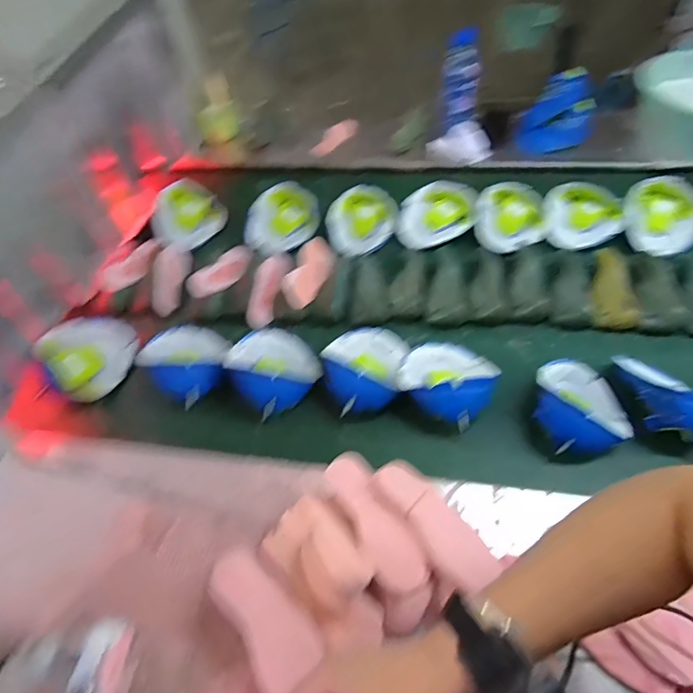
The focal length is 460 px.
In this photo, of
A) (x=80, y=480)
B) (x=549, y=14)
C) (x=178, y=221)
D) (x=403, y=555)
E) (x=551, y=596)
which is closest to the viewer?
(x=551, y=596)

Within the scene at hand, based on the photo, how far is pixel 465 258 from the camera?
0.89m

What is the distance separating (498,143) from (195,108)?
82.1cm

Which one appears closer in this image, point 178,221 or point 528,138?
point 178,221

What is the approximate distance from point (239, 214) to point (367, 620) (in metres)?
0.92

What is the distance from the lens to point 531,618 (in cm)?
39.2

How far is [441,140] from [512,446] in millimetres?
775

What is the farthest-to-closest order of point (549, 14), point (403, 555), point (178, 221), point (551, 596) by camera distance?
point (549, 14), point (178, 221), point (403, 555), point (551, 596)

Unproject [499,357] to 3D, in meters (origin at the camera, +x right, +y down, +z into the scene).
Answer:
(0.257, 0.018, 0.773)

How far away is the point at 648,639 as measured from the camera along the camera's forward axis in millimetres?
495

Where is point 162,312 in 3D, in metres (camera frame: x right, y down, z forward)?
(-0.355, -0.066, 0.883)

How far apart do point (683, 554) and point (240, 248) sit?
0.85 m

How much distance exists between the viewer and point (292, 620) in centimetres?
47.2

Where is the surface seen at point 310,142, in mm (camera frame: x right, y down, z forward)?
(-94, -534, 1199)

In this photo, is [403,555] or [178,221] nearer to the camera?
[403,555]

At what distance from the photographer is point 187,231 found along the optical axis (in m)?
1.01

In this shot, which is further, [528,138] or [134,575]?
[528,138]

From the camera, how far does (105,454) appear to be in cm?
67.7

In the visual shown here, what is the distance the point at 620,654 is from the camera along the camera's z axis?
1.610ft

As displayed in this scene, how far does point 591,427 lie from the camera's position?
0.63 meters

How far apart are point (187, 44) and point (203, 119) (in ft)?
0.56

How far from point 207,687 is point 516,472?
52.0cm

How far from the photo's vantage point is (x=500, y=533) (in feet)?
1.96
